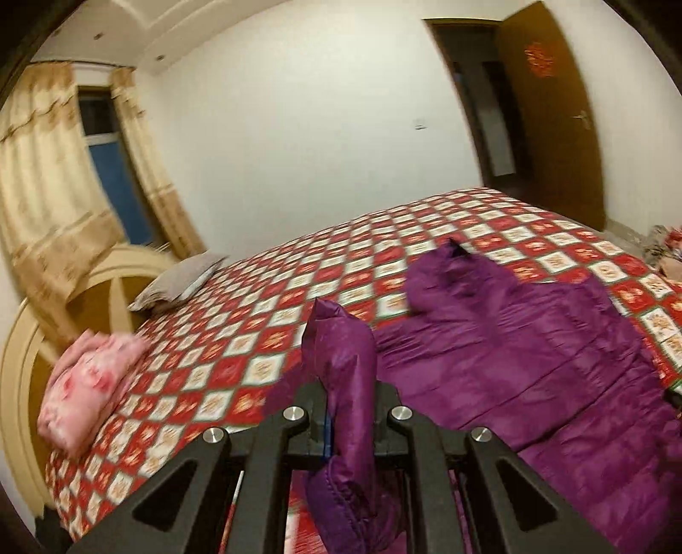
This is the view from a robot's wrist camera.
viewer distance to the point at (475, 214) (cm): 81.2
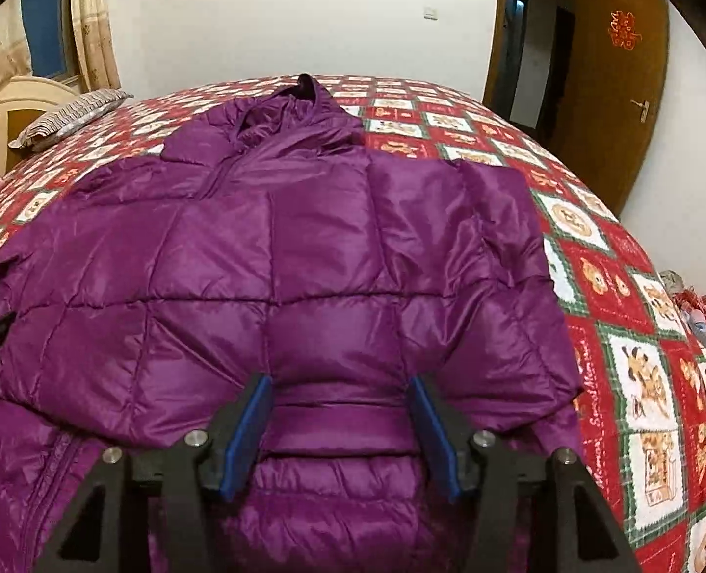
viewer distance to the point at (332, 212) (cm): 16.3
